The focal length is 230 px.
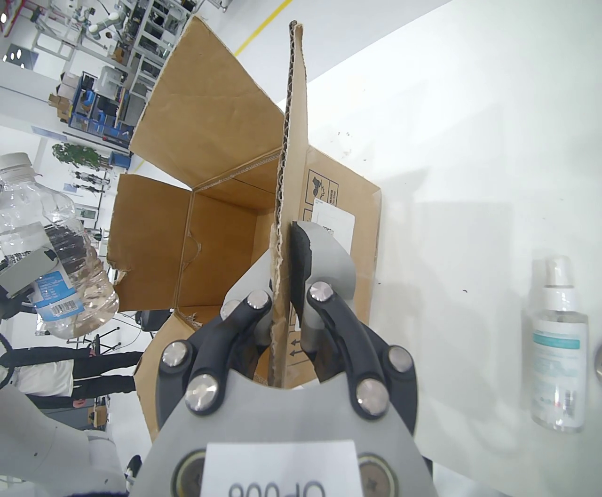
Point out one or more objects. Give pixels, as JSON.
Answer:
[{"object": "small spray bottle", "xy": [556, 358]}]

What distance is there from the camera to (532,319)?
19.6cm

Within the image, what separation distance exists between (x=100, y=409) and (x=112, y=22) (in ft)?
20.676

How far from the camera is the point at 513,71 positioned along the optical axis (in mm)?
223

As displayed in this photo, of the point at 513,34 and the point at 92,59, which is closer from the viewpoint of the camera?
the point at 513,34

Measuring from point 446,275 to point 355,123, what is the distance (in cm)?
27.6

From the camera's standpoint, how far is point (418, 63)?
305 millimetres

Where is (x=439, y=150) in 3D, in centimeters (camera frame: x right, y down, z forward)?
(18.7, -11.4, 27.6)

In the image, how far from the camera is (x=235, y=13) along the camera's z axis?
2.461 m

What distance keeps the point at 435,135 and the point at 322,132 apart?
0.205 metres

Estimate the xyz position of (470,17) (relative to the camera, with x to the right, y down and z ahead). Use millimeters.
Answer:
(235, -293, 258)

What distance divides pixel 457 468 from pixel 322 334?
0.983ft

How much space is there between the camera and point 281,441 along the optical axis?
0.049 metres

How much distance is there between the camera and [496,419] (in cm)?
20.2

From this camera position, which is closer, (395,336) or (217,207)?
(395,336)

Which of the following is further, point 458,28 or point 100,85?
point 100,85

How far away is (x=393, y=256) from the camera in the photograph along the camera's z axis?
0.993 ft

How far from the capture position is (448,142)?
26.9cm
